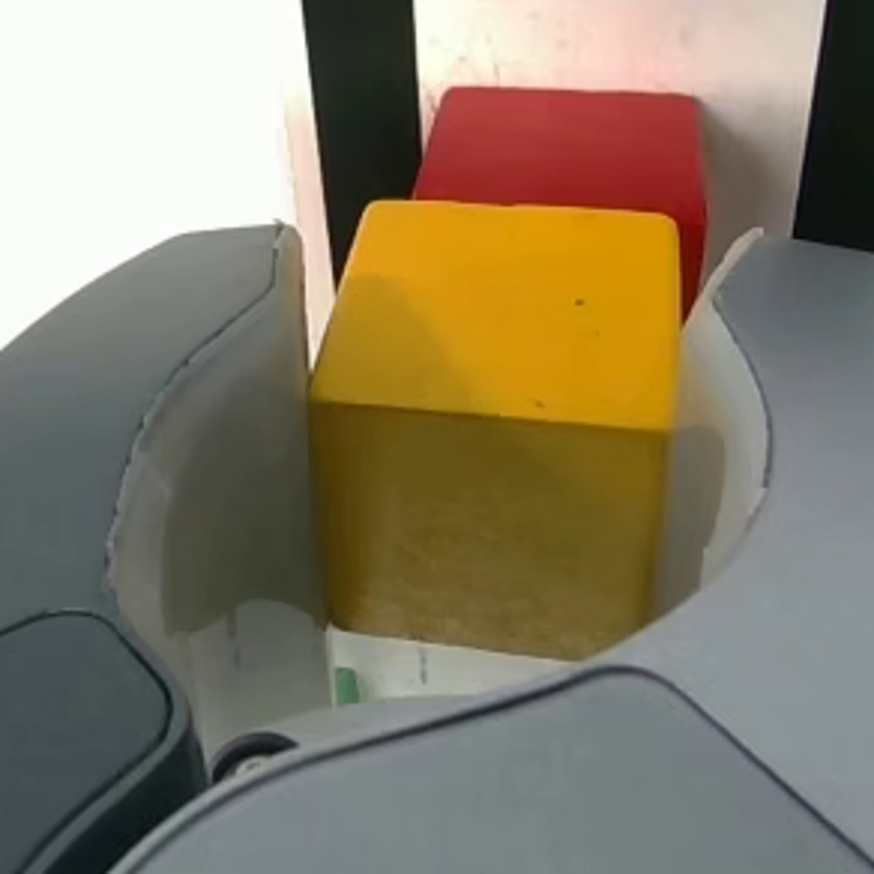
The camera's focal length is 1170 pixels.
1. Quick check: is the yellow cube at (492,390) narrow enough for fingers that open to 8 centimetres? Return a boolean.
True
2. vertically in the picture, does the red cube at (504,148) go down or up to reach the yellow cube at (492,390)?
Down.
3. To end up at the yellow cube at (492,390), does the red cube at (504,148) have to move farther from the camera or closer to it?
Closer.
